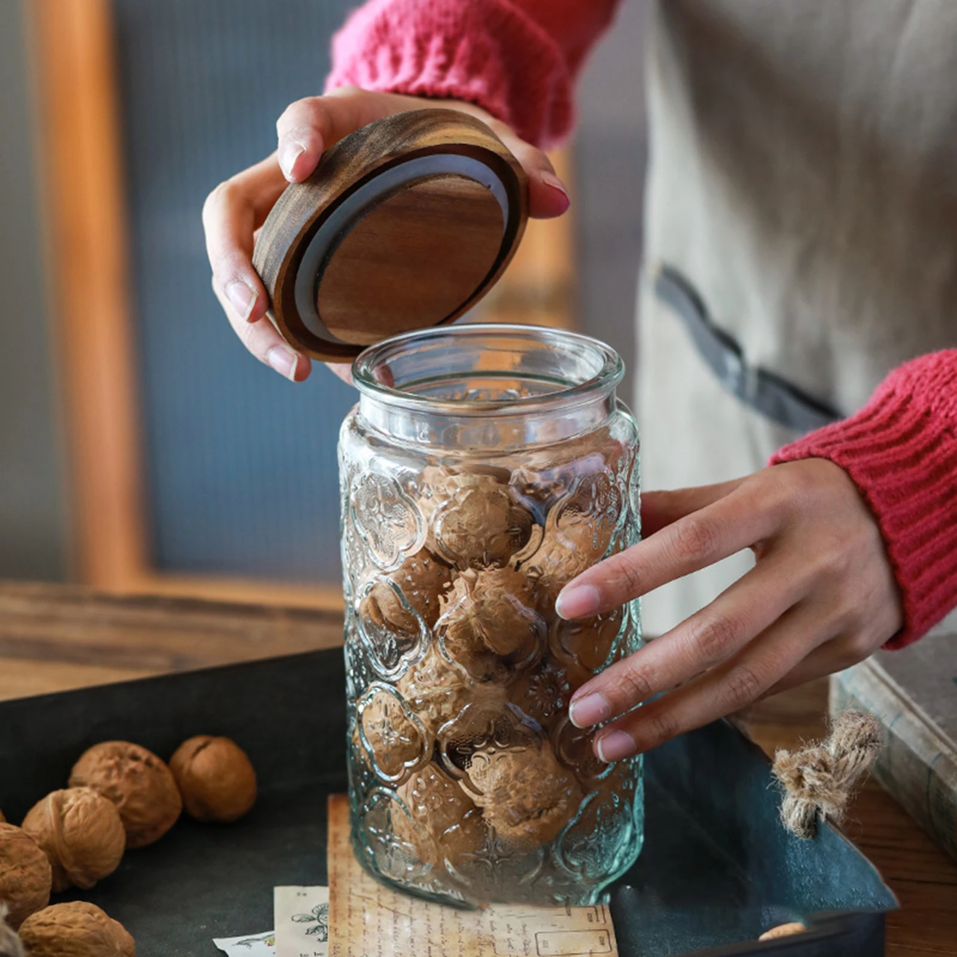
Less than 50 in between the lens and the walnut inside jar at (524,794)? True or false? true
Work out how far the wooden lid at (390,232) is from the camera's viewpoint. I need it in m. roughly 0.591 m
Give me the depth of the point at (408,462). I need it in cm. roughly 58.4 cm
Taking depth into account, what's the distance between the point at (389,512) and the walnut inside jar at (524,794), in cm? roughly 9.9 cm
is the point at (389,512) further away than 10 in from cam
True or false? true
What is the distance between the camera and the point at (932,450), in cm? roughly 62.4 cm
